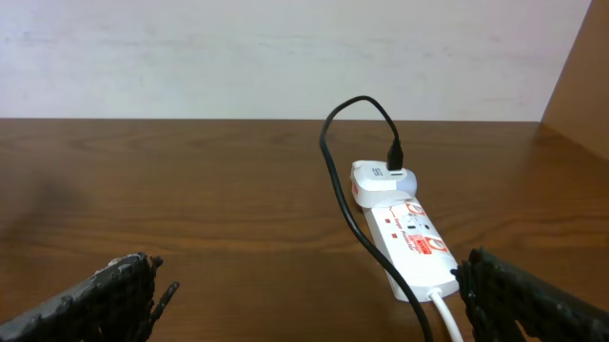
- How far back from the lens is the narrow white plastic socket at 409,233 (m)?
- Looks like 0.311 meters.
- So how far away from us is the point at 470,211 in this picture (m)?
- About 0.383 meters.
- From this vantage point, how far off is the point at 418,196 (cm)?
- About 40.8 centimeters.
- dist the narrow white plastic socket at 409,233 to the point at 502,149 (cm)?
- roughly 33.9 centimeters
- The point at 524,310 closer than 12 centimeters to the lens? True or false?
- True.
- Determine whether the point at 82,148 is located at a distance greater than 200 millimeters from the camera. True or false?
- True.
